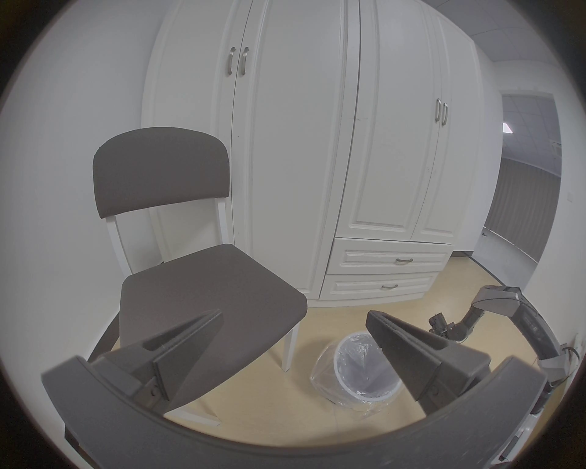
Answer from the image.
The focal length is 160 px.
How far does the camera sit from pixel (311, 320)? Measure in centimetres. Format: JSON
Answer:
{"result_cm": 75.5}
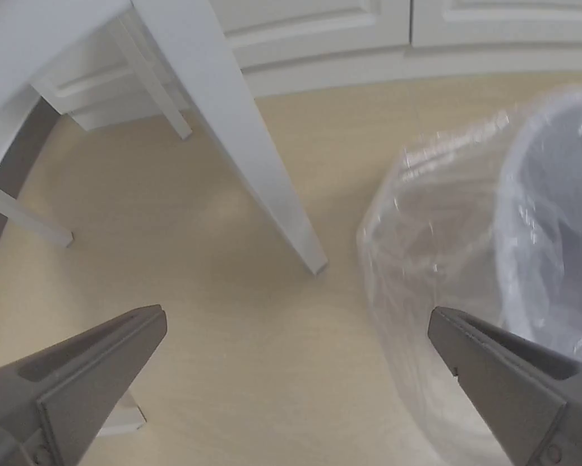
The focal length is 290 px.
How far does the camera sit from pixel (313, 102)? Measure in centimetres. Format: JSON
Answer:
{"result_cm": 49.5}
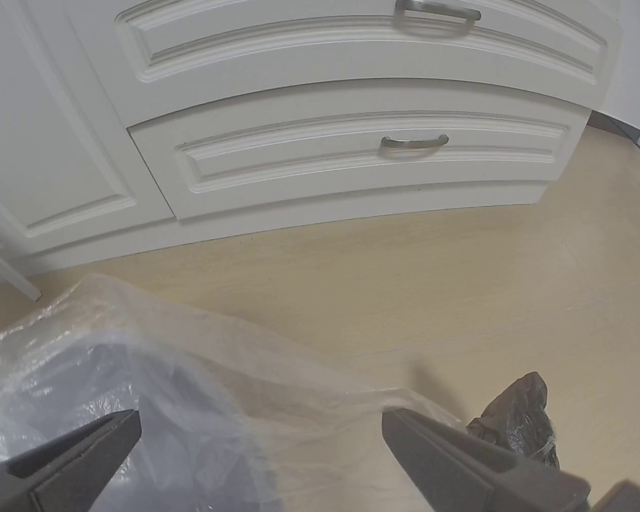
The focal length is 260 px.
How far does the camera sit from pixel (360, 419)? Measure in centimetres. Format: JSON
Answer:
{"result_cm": 30.9}
